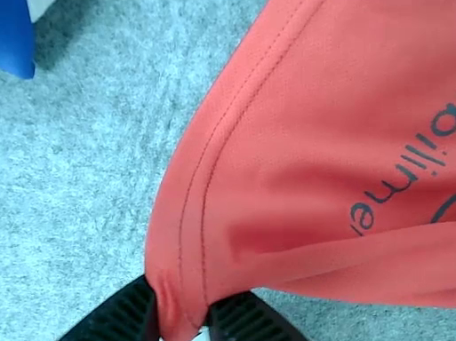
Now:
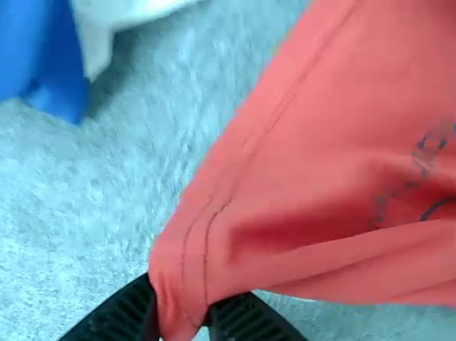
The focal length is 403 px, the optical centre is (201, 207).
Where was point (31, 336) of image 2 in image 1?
[2, 326]
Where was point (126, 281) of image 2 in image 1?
[106, 264]
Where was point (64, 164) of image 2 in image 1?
[18, 129]
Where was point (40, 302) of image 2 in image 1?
[8, 290]
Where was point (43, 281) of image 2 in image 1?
[8, 267]
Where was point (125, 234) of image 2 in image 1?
[100, 210]
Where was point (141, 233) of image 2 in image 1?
[120, 209]
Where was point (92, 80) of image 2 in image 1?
[42, 17]
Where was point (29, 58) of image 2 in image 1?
out of view
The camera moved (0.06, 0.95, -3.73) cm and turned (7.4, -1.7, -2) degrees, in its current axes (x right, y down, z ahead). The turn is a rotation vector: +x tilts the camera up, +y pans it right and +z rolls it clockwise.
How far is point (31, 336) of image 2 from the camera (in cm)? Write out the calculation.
Match in image 1: (2, 326)
Lens distortion: small
Without the rotation = (2, 326) rotated by (-7.4, 1.7, 2) degrees = (3, 376)
Parallax in y = 376 − 336 = 40 px
Pixels from centre = 376 − 207 = 169 px
Depth = (focal length × move down − pixels from centre × move ahead) ÷ parallax = (403 × 0.95 − 169 × (-3.73)) ÷ 40 = (382.85 − (-630.37)) ÷ 40 = 1013.22 ÷ 40 = 25.3 cm
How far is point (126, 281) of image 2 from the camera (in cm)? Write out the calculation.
Match in image 1: (106, 264)
Lens distortion: small
Without the rotation = (106, 264) rotated by (-7.4, 1.7, 2) degrees = (113, 315)
Parallax in y = 315 − 281 = 34 px
Pixels from centre = 315 − 207 = 108 px
Depth = (focal length × move down − pixels from centre × move ahead) ÷ parallax = (403 × 0.95 − 108 × (-3.73)) ÷ 34 = (382.85 − (-402.84)) ÷ 34 = 785.69 ÷ 34 = 23.1 cm
